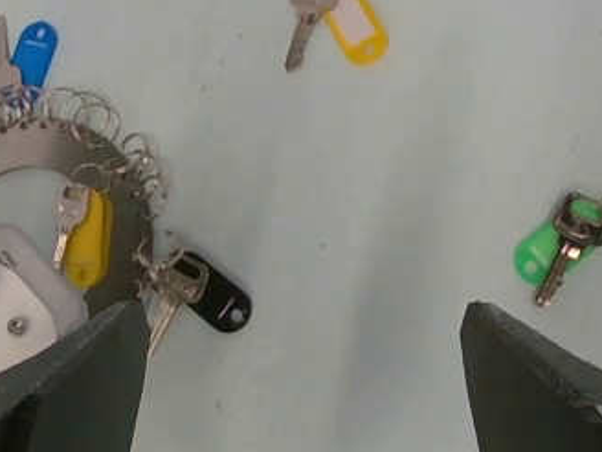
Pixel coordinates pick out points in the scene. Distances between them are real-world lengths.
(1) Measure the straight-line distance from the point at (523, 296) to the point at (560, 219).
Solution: 1.5 inches
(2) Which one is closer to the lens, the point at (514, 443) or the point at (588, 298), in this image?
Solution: the point at (514, 443)
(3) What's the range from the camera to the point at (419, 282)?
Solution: 12.9 inches
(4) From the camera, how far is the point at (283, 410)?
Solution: 12.9 inches
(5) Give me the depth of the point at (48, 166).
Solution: 14.6 inches
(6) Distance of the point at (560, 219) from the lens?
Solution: 12.5 inches
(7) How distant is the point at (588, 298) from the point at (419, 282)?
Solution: 2.9 inches
